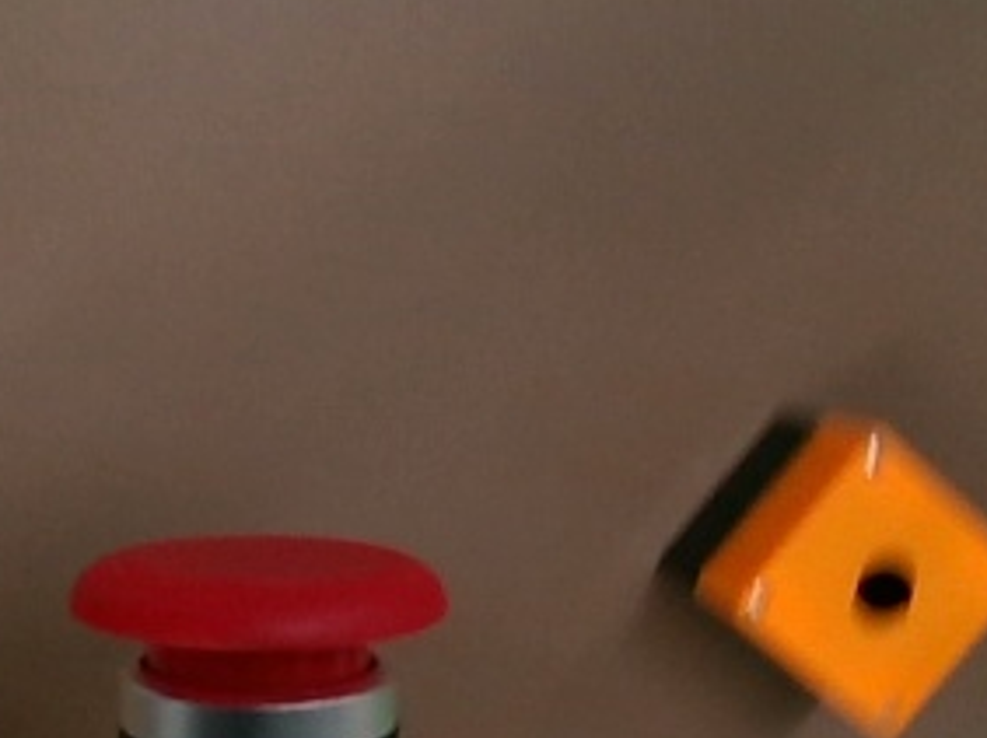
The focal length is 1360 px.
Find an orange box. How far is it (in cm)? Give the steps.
Pixel: (834, 547)
Edges: (739, 470), (964, 659)
Size in pixels = √((964 − 739)² + (659 − 470)²) = 294 px
Actual size ≈ 9.8 cm
Depth = focal length × actual size / size in pixels = 1360 × 9.8 / 294 = 45.3 cm
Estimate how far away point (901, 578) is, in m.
0.44
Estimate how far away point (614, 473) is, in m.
0.48
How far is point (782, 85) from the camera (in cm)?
45.7
